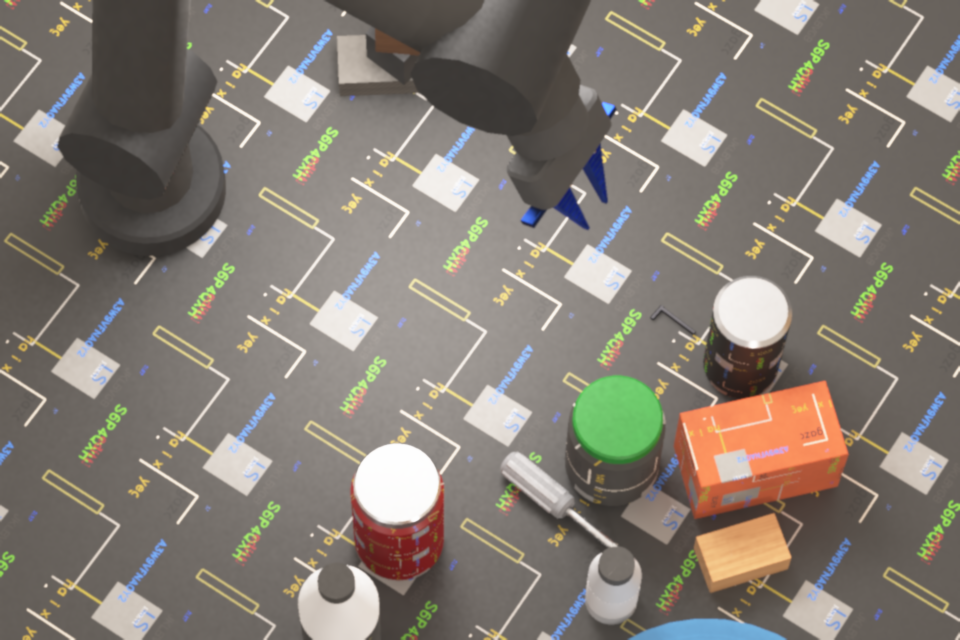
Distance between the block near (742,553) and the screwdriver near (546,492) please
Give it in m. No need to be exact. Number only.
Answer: 0.2
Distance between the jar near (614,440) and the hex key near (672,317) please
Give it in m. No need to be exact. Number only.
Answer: 0.2
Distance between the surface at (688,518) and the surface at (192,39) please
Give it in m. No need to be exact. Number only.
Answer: 0.6
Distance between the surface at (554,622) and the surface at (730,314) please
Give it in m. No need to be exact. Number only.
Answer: 0.3
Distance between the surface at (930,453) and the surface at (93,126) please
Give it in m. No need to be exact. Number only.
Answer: 0.8
